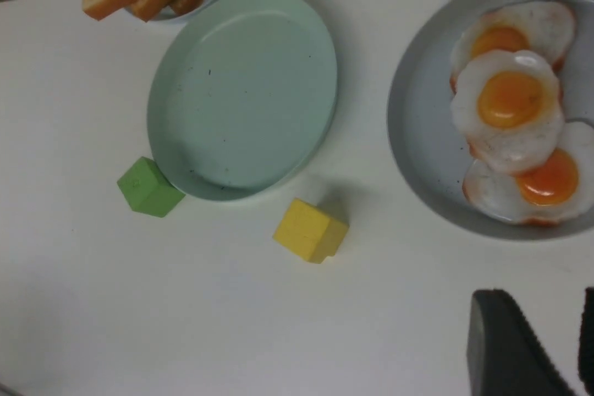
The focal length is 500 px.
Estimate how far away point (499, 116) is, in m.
0.326
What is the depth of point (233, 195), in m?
0.411
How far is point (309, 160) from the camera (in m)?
0.401
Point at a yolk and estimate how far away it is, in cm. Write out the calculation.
Position in the image: (546, 185)
Edges: (540, 167), (564, 201)
Apparent span = sqrt((564 - 540)**2 + (201 - 167)**2) = 42 px
Real span ~ 2.6 cm
Distance from the camera = focal length * real span / apparent span = 500 * 2.6 / 42 = 31.0 cm
